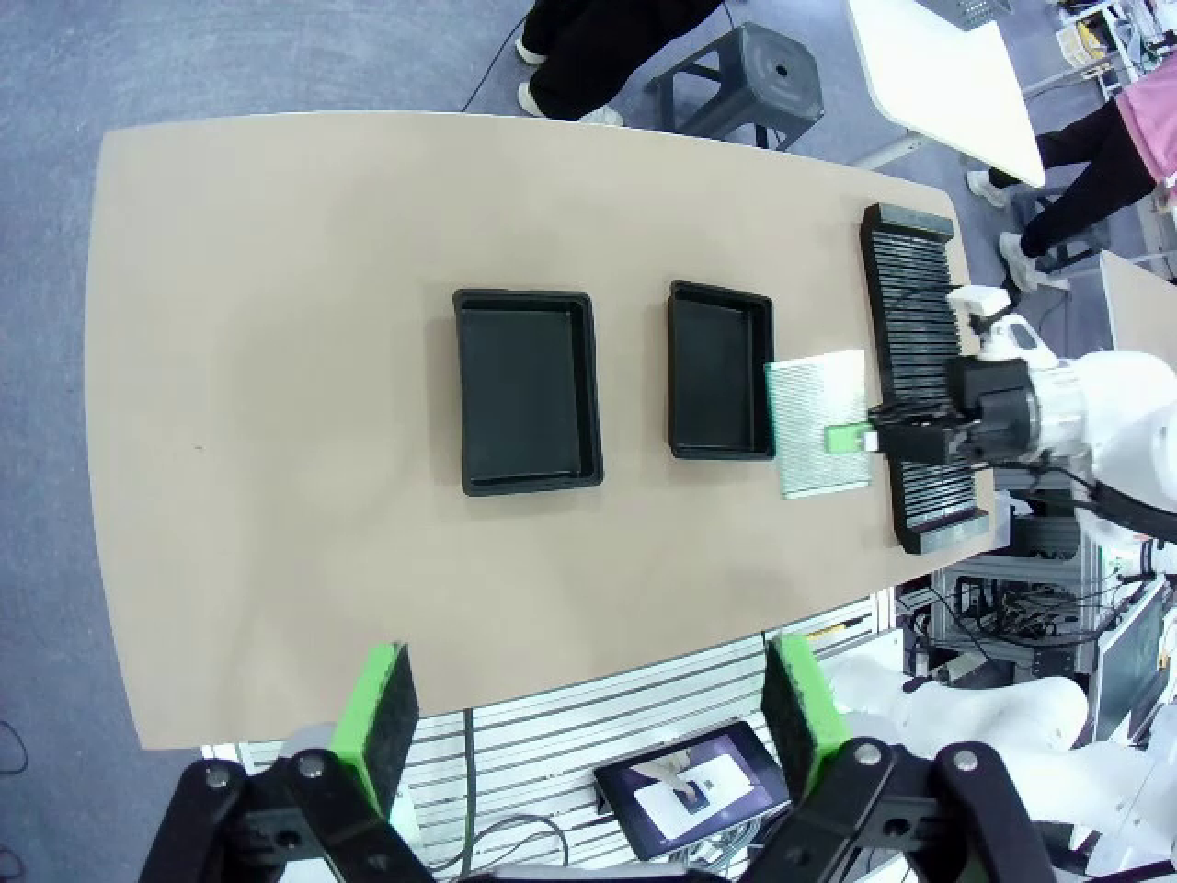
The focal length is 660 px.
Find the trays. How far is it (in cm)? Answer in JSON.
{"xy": [528, 390], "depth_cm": 64.3}
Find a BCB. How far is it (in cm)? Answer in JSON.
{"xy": [819, 424], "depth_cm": 52.8}
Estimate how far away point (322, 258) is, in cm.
56.4
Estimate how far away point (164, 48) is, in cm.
117.0
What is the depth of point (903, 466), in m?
0.826
